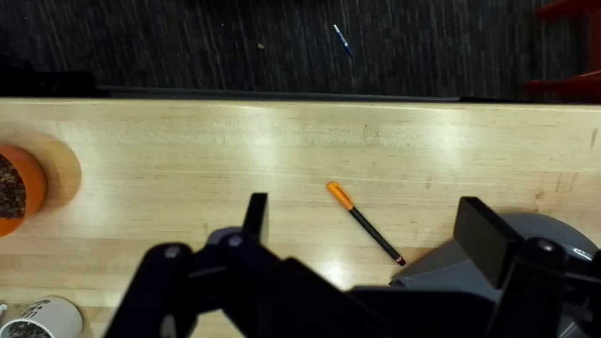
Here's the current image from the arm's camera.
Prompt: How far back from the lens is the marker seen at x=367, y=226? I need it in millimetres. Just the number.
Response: 434

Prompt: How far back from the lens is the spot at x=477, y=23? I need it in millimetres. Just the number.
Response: 1171

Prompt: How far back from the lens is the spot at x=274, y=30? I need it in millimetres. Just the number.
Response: 1199

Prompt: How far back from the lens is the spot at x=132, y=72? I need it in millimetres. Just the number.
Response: 1256

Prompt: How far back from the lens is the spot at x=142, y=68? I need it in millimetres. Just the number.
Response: 1251

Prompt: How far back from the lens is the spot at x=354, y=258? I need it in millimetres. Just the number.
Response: 455

